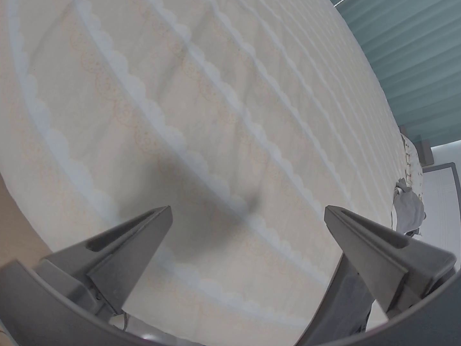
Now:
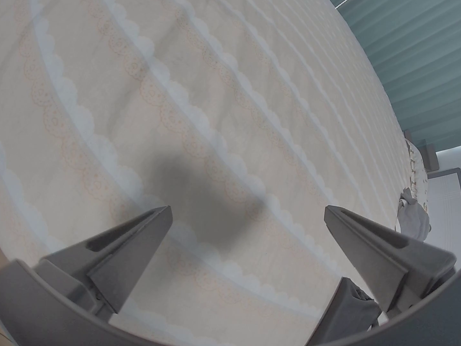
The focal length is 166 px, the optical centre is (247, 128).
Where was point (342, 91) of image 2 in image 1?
[340, 82]
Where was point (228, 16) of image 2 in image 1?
[245, 12]
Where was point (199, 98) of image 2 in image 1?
[228, 76]
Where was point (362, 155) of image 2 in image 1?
[359, 140]
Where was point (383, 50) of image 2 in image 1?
[379, 48]
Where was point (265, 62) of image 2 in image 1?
[276, 52]
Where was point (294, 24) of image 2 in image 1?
[298, 21]
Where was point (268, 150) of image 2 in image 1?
[282, 123]
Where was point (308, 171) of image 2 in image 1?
[313, 145]
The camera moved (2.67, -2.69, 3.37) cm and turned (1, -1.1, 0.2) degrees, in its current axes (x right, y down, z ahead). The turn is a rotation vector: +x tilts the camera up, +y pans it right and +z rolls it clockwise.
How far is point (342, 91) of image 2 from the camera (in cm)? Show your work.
Same point in image 1: (340, 82)
Lens distortion: too large to triangulate
Depth by eye ≈ 35.7 cm
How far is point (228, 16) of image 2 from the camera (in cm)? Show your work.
Same point in image 1: (245, 12)
Lens distortion: too large to triangulate
Depth by eye ≈ 20.4 cm
